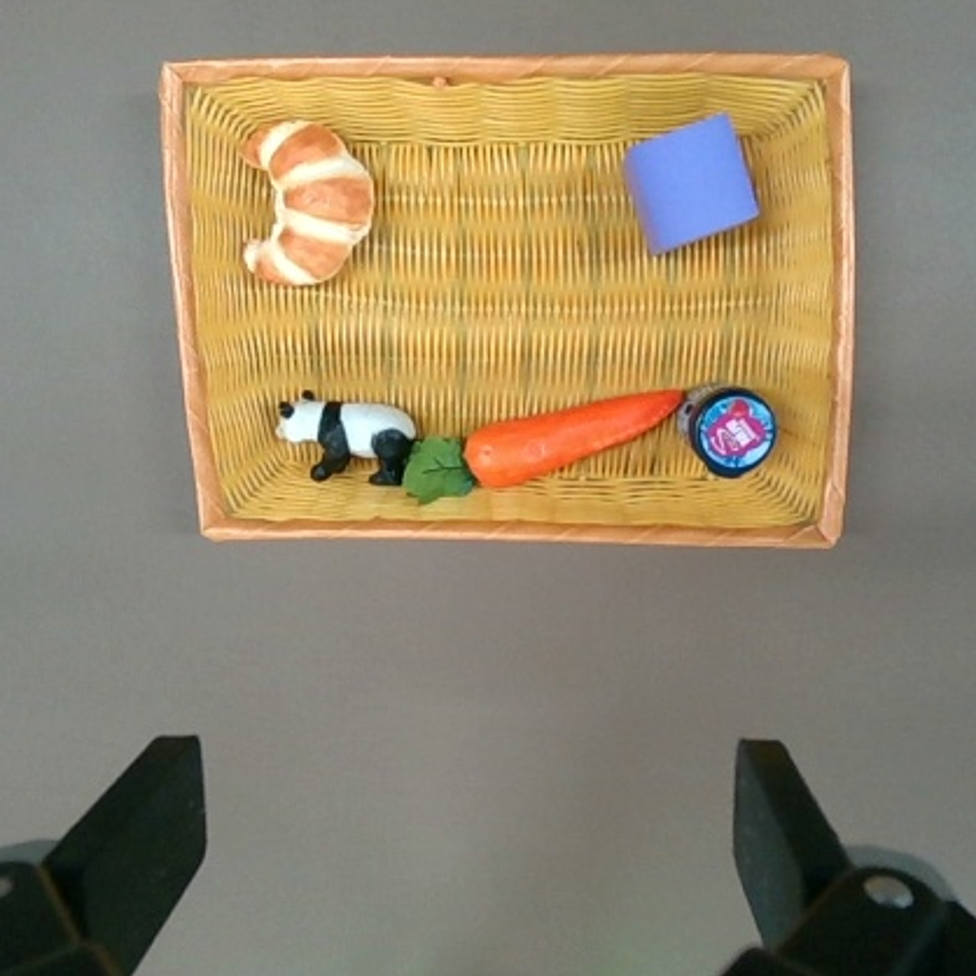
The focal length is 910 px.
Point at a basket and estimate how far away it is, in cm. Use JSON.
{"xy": [505, 290], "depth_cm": 58.7}
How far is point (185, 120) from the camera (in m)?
0.529
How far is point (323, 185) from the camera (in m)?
0.536
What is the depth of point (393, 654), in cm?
63.3
